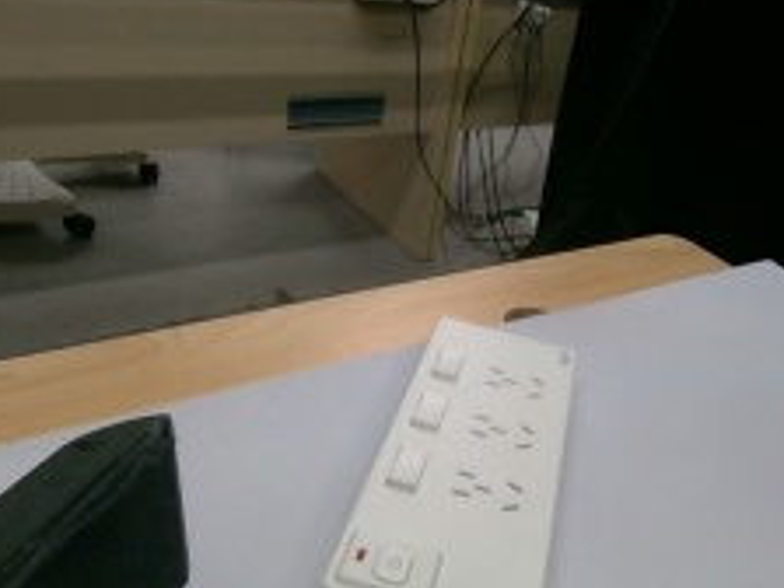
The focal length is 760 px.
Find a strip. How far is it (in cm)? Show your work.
Position in the image: (460, 488)
Opposite edges: (371, 471), (554, 517)
Size in the image = √((554 − 371)² + (517 − 471)²) = 189 px
True size ≈ 8.5 cm
Distance = focal length × true size ÷ size in the image = 760 × 8.5 ÷ 189 = 34.2 cm
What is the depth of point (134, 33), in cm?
124.0
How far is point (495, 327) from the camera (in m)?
0.51
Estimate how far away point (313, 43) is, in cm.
141.1
